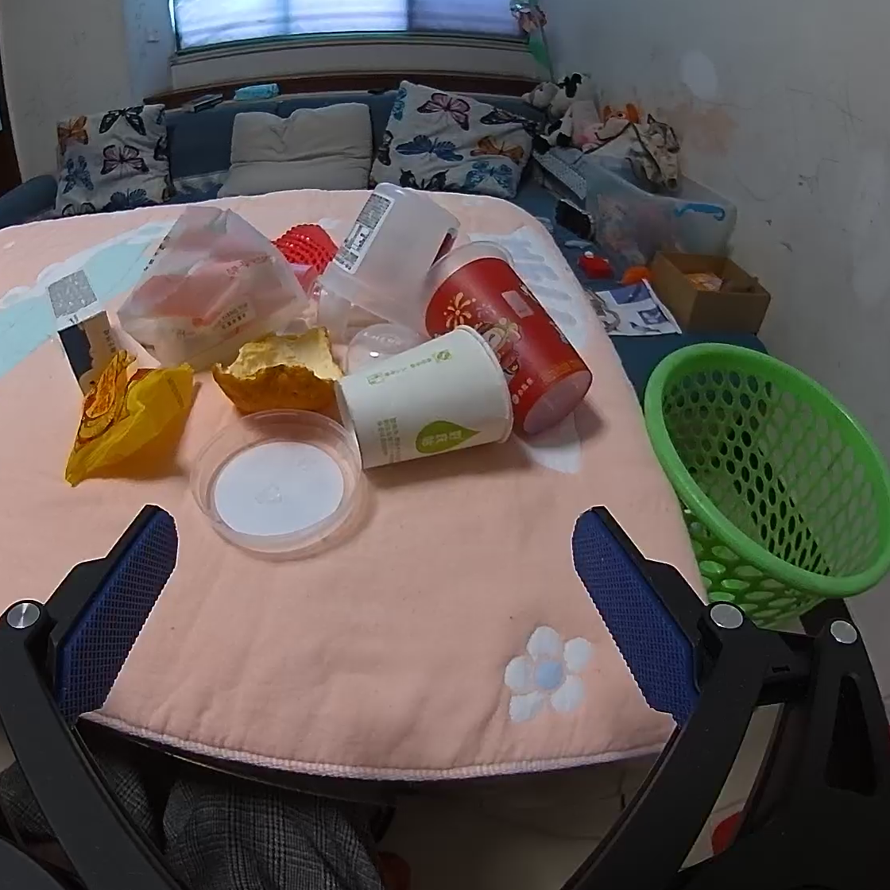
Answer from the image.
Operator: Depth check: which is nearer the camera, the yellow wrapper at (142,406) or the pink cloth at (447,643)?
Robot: pink cloth
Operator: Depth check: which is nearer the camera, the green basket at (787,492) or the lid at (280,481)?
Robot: lid
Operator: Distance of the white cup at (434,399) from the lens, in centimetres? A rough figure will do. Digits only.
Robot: 25
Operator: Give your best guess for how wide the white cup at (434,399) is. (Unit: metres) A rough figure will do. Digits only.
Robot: 0.06
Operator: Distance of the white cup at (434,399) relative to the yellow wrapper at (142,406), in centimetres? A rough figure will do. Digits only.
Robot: 16
